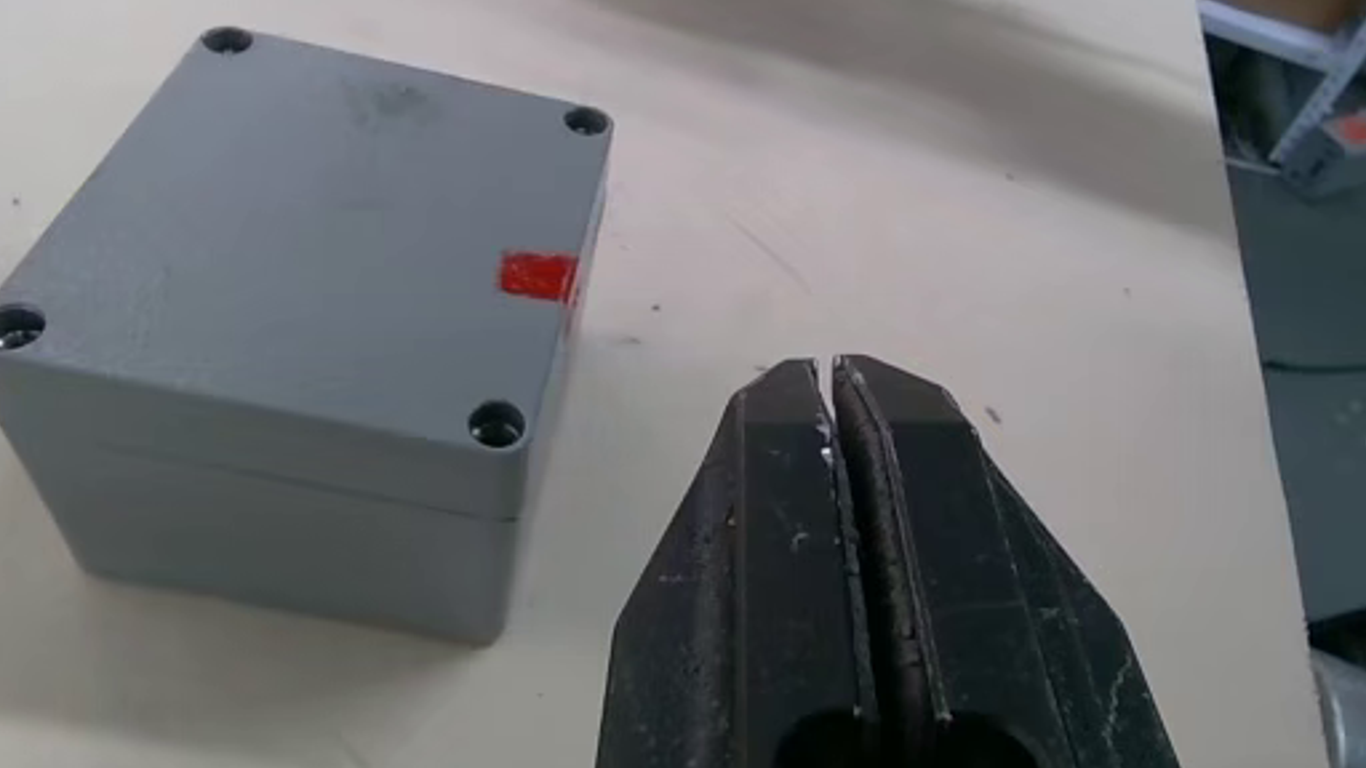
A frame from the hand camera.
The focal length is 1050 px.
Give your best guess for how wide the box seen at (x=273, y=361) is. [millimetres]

71

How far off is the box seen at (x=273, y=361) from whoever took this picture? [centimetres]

13.4

